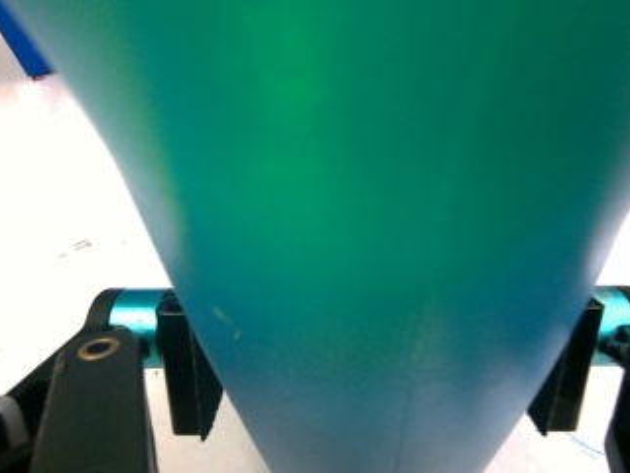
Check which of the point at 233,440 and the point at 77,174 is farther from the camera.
point at 77,174

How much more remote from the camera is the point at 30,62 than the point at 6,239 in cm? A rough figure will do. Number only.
9

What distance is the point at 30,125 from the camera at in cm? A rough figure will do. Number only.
28

